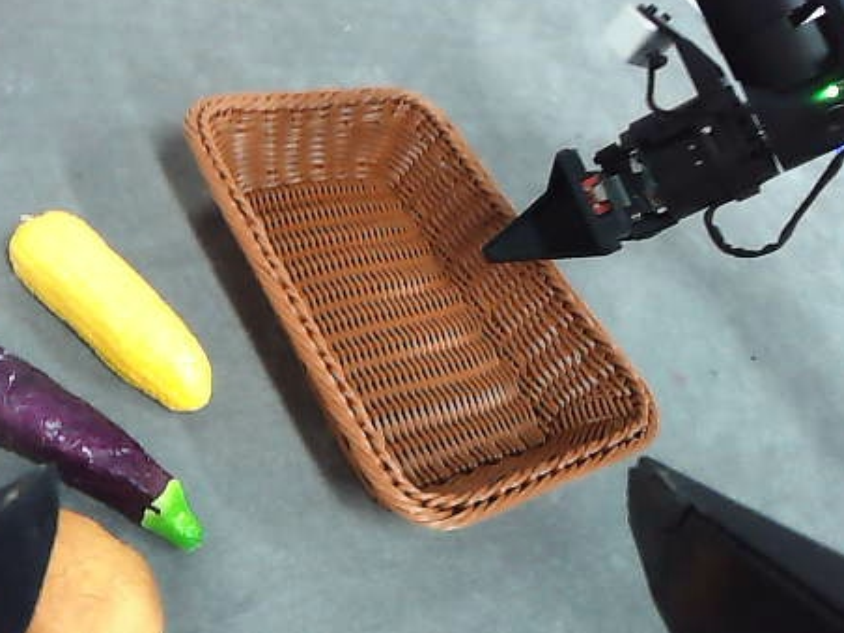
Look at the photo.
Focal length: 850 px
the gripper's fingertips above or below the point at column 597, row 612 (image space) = Above.
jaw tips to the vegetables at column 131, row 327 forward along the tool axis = 11.1in.
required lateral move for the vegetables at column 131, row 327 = Left.
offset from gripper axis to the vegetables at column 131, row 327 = Left: 4.3in / down: 3.2in.
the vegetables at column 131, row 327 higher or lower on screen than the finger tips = Higher.
